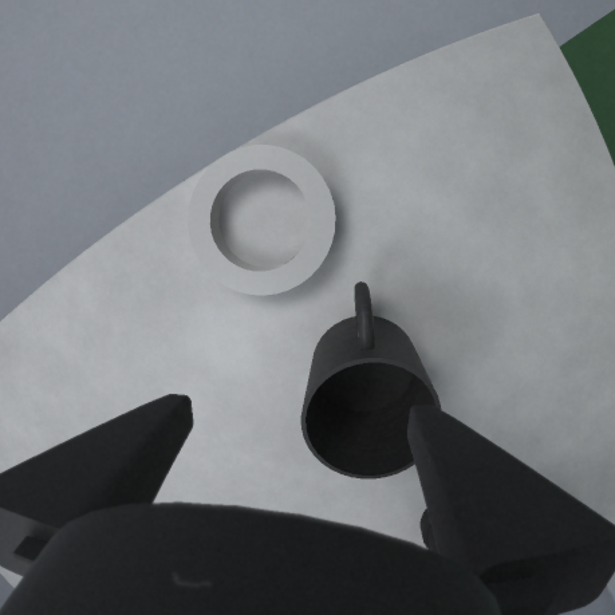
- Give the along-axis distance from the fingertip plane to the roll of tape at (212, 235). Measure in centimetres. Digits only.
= 19.7
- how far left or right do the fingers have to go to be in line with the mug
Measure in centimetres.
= right 3.7
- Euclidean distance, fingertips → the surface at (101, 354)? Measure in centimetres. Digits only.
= 31.5
